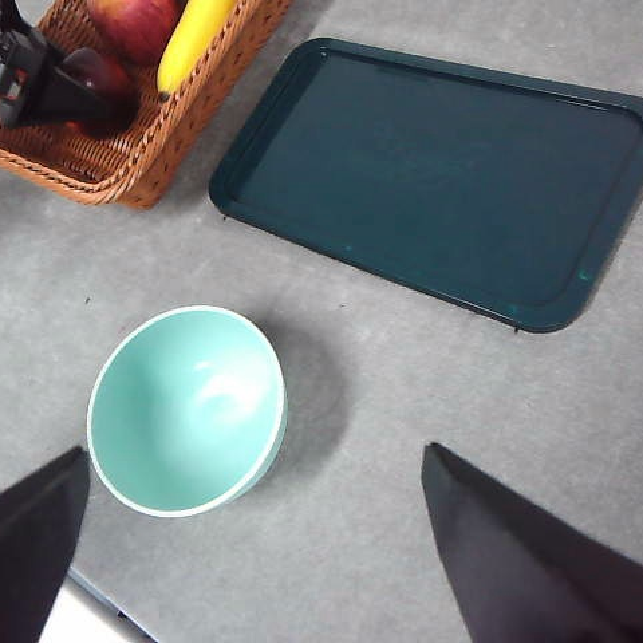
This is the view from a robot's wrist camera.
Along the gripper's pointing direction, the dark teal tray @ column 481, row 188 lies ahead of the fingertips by 11.0 inches.
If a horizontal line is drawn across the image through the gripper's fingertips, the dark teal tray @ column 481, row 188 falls above it.
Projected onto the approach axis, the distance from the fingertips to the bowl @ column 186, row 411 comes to 9.4 inches.
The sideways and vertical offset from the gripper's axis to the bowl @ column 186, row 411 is 1.8 inches left and 4.9 inches down.
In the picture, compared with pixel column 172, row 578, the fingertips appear higher.
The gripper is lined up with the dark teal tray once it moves 5.6 inches right and 0.5 inches up.
